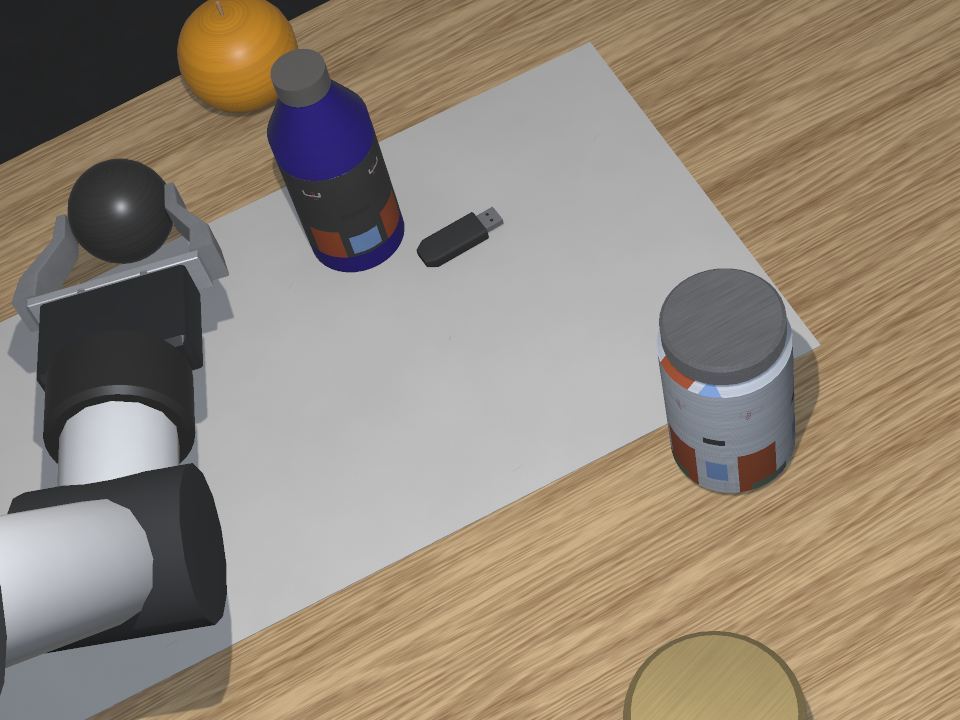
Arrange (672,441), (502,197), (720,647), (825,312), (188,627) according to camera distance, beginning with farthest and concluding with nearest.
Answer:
1. (502,197)
2. (825,312)
3. (672,441)
4. (720,647)
5. (188,627)

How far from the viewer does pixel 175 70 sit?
2.427m

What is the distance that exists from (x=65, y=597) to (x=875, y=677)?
399 mm

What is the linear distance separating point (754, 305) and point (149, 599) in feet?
1.018

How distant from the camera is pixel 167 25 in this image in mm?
2481

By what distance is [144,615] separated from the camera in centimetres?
74.5

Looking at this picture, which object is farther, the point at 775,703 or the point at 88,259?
the point at 88,259

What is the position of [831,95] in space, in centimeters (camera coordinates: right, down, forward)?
(21.1, -15.9, 103.4)

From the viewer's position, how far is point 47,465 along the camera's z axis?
0.979 meters

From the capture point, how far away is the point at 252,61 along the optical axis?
105.4 cm

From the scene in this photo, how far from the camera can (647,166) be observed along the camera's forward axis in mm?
1026

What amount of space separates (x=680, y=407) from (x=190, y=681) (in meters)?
0.290

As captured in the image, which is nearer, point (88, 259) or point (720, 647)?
point (720, 647)

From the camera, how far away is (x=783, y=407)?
845 millimetres

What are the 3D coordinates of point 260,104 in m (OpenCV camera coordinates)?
(-0.137, -0.160, 1.078)

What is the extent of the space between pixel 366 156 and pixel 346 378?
0.414 feet

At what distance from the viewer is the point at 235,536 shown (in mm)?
932
